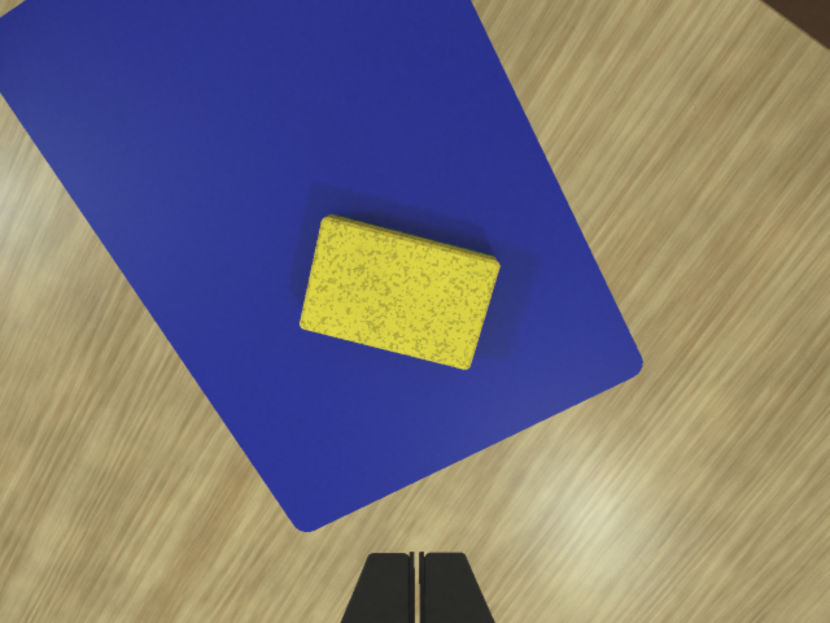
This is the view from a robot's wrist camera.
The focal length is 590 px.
Q: The spot at pixel (x=424, y=480) or the sponge: which one is nearer the fingertips?
A: The sponge
Q: The spot at pixel (x=726, y=74) or the spot at pixel (x=302, y=231): which one is nearer the fingertips?
A: The spot at pixel (x=302, y=231)
